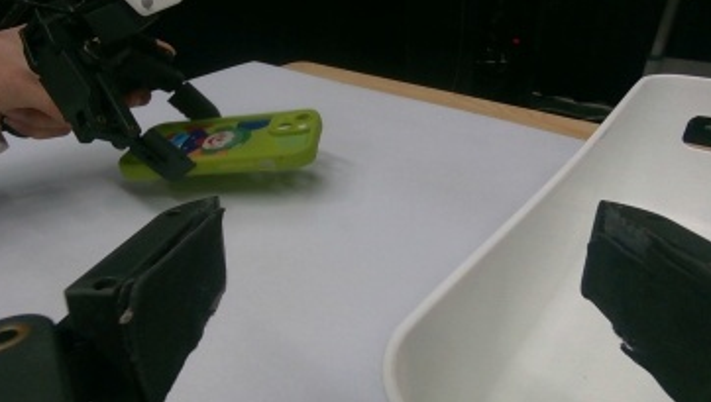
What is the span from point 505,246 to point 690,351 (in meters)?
0.071

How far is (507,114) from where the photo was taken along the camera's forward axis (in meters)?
0.507

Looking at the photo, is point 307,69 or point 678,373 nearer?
point 678,373

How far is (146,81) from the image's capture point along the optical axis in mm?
343

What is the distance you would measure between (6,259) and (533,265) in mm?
330

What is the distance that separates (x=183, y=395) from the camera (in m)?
0.198

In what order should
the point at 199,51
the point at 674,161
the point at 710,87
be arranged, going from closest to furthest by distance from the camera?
the point at 710,87
the point at 674,161
the point at 199,51

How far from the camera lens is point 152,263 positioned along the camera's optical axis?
0.224 ft

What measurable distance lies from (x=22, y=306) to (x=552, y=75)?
2261mm

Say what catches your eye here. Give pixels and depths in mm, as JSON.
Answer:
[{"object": "bin", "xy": [495, 265], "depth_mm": 136}, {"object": "phone case", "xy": [242, 144], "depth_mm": 327}]

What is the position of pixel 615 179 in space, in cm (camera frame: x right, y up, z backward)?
(15.7, 1.3, -25.4)

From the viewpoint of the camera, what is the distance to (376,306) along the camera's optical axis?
9.30 inches

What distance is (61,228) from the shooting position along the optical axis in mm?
318

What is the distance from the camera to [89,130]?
26.3 cm

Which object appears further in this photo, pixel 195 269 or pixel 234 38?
pixel 234 38

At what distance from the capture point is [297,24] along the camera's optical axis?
5.063 ft

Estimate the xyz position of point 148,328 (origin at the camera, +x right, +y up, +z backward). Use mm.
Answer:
(-32, -20, -66)

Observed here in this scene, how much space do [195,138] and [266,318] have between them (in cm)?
17.8
